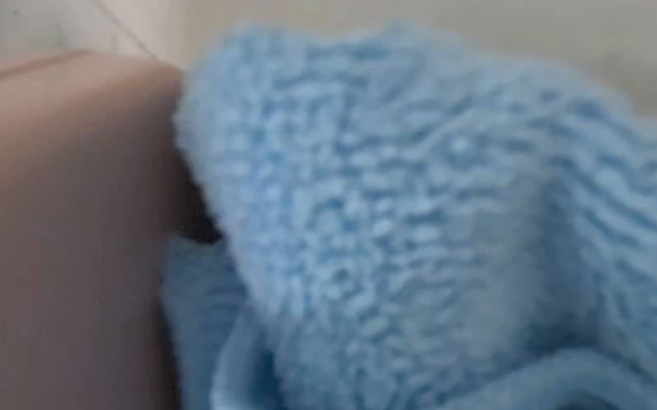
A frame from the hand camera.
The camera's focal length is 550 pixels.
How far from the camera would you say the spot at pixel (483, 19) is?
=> 3 inches.
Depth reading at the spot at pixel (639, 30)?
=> 3 inches.
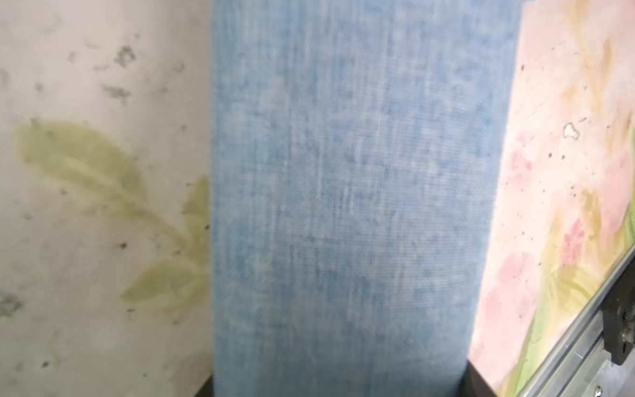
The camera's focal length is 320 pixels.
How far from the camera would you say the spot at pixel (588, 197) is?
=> 7 inches.
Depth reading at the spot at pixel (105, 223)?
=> 3 inches.
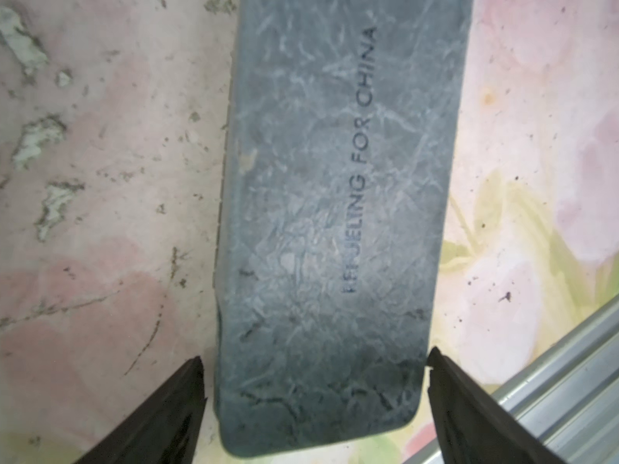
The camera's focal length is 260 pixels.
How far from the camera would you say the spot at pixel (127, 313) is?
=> 4 inches.
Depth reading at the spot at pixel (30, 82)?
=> 3 inches.
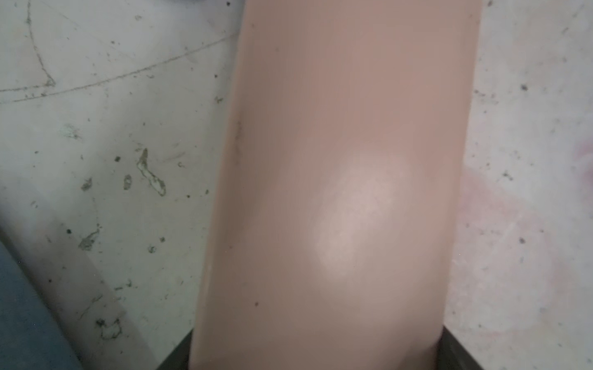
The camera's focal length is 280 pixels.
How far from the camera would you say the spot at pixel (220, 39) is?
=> 5 inches.
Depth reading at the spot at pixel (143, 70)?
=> 5 inches.
